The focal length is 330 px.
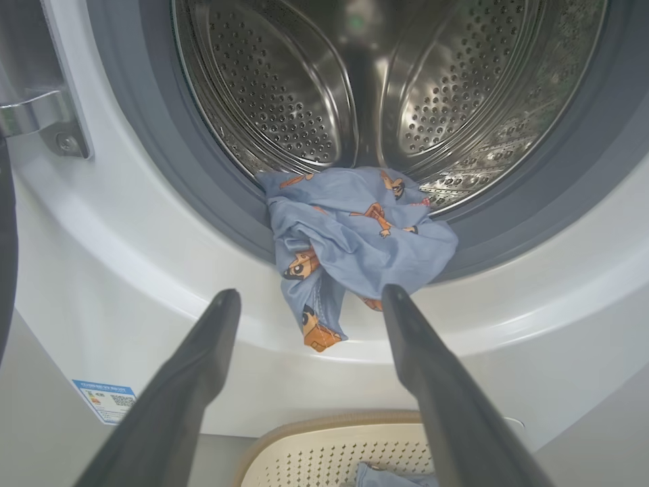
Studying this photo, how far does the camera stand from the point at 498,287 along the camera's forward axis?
0.906 ft

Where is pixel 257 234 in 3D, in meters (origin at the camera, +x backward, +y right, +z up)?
(-0.249, -0.050, 0.006)

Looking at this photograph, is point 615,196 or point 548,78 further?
point 548,78

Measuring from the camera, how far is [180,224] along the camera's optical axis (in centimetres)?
24.4

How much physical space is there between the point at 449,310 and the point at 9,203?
31.6 centimetres

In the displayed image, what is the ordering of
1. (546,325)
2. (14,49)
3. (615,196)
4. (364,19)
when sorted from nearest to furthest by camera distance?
(14,49) → (615,196) → (546,325) → (364,19)

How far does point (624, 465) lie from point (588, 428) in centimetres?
6.3

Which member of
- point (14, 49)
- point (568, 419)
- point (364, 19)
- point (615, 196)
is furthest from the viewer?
point (364, 19)

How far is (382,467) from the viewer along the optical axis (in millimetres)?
393

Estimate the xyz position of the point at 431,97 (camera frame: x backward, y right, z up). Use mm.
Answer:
(-522, 166, 226)

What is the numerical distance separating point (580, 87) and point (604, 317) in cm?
18.2

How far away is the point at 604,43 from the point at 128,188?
33.3 centimetres

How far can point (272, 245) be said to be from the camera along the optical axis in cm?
25.3

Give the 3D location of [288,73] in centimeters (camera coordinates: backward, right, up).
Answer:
(-50.7, -5.4, 25.5)

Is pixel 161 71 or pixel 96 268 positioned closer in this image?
pixel 161 71

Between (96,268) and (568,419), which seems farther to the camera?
(568,419)

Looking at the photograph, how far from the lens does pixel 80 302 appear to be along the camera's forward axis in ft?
0.877

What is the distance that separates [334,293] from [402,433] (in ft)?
0.777

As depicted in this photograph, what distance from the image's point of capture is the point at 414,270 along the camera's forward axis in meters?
0.210

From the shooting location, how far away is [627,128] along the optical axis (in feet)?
0.644

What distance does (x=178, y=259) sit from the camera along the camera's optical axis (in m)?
0.261

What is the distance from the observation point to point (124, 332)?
290mm

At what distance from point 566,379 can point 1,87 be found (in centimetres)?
49.1
